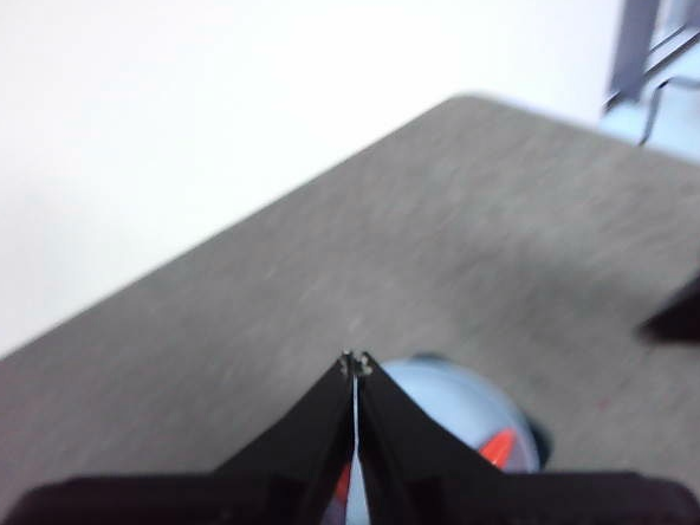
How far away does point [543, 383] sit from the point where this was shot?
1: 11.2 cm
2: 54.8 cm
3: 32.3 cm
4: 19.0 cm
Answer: 2
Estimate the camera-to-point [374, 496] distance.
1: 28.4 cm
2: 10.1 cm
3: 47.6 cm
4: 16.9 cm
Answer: 2
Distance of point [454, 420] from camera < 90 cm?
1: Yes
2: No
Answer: 1
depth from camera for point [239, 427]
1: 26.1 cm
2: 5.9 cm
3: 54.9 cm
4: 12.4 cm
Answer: 3
